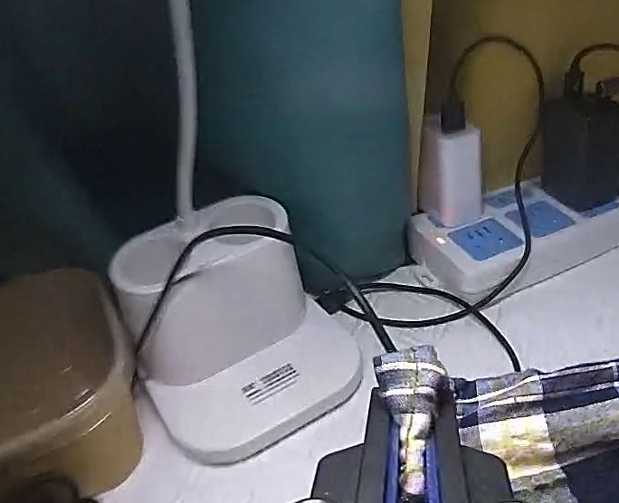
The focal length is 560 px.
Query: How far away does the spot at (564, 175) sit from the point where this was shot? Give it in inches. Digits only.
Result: 12.4
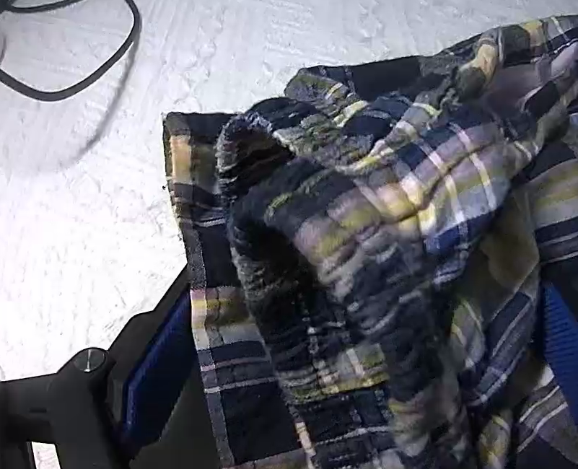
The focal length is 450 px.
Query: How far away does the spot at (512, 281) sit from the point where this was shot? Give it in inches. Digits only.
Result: 3.5
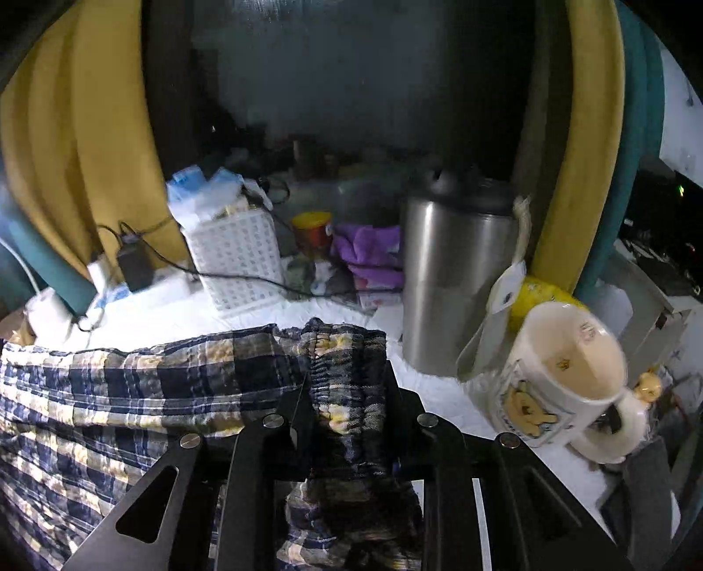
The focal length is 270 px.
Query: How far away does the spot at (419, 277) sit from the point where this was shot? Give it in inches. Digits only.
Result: 6.8
